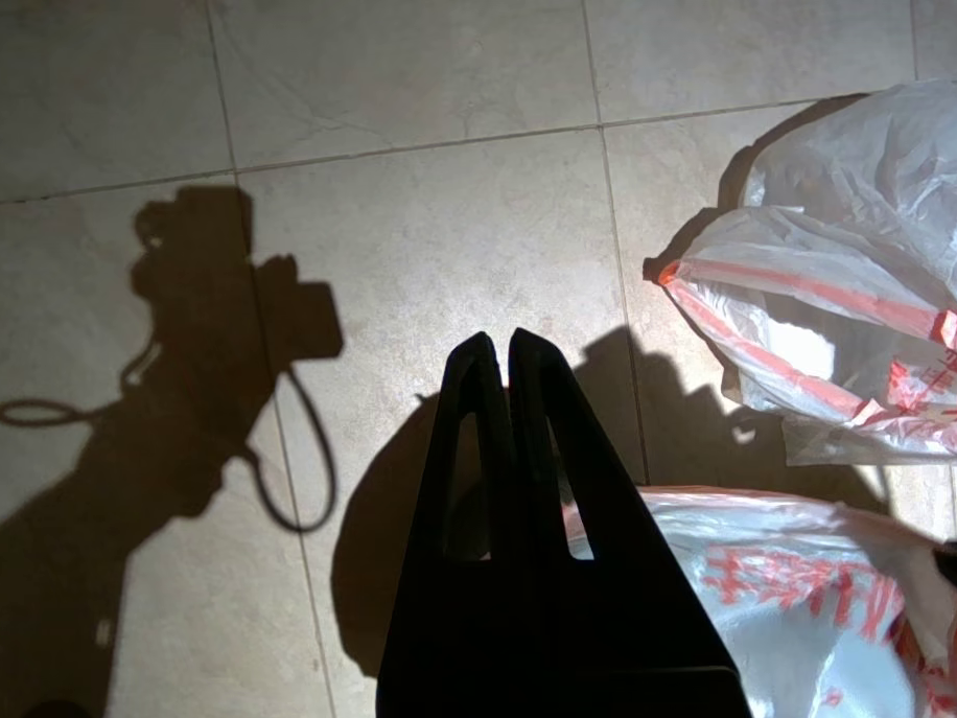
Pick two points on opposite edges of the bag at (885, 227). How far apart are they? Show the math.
Actual size ≈ 29.5 cm
Endpoints: (885, 92), (885, 462)
Size in pixels = 462 − 92 = 370 px
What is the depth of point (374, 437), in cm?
57.0
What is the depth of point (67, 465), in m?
0.541
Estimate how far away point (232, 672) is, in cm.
56.9
